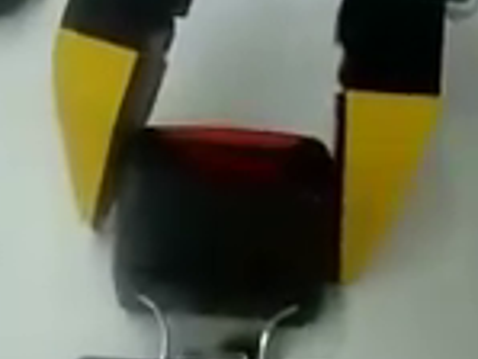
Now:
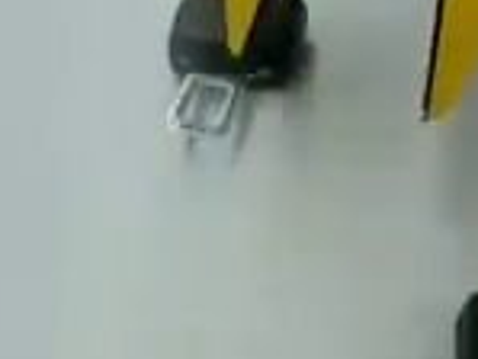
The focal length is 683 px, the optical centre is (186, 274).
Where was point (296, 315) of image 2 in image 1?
out of view
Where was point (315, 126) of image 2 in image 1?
[26, 45]
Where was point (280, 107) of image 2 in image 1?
out of view
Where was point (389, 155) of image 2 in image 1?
hidden
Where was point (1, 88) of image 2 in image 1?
out of view
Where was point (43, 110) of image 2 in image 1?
out of view
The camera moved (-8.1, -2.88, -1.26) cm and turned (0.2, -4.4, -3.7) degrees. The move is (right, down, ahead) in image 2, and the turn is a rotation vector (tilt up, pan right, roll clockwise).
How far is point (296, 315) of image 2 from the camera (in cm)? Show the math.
Match in image 1: out of view, so can't triangulate
Depth ≈ 19.8 cm
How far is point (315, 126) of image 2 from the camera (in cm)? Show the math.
Match in image 1: (26, 45)
Lens distortion: too large to triangulate
Depth ≈ 24.3 cm
